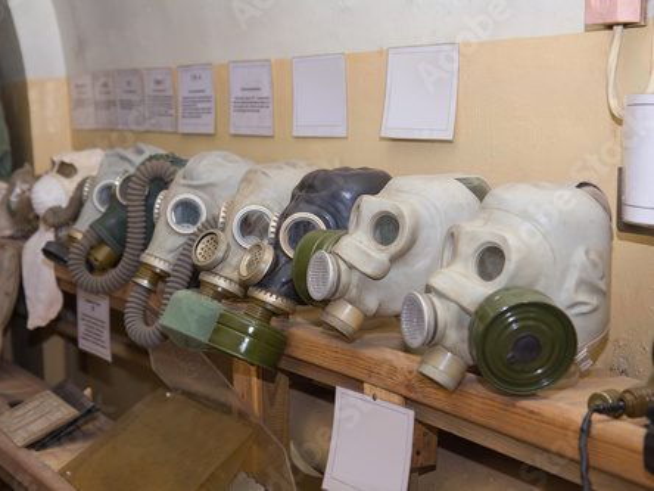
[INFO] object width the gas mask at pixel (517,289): 23cm
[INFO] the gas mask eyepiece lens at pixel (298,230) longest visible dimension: 6cm
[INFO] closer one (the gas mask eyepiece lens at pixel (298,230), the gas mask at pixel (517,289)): the gas mask
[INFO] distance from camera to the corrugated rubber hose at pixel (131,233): 202cm
